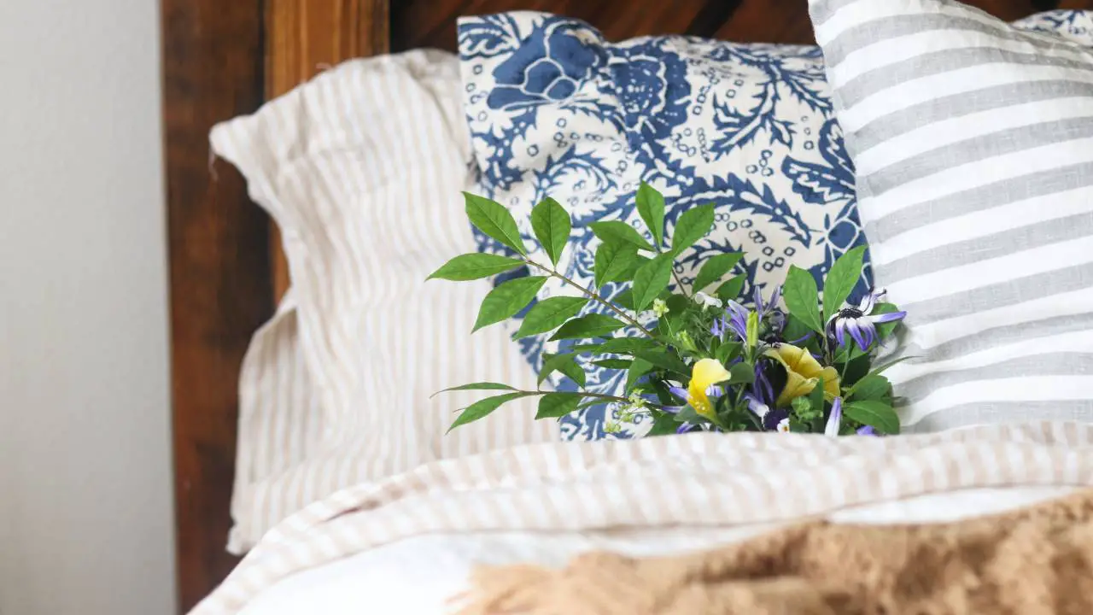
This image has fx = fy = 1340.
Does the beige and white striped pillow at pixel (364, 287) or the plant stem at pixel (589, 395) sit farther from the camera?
The beige and white striped pillow
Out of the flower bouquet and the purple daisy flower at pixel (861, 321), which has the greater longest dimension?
The flower bouquet
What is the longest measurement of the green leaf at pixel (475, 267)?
0.077 m
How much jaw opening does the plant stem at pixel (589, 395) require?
0.004 m
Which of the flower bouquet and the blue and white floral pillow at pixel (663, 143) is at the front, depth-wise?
The flower bouquet
